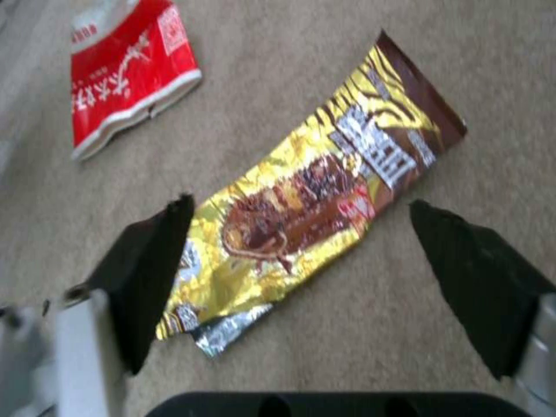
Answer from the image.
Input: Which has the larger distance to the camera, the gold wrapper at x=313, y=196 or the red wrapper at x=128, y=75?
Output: Farther: the red wrapper
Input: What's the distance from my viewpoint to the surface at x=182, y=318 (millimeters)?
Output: Around 167 mm.
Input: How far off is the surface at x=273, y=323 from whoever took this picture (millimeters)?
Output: Looks like 159 mm.
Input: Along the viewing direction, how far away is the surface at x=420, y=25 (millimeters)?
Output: Estimated at 193 mm.
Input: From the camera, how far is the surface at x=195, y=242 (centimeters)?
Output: The camera is 17.8 cm from the surface at x=195, y=242.
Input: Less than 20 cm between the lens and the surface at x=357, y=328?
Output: yep
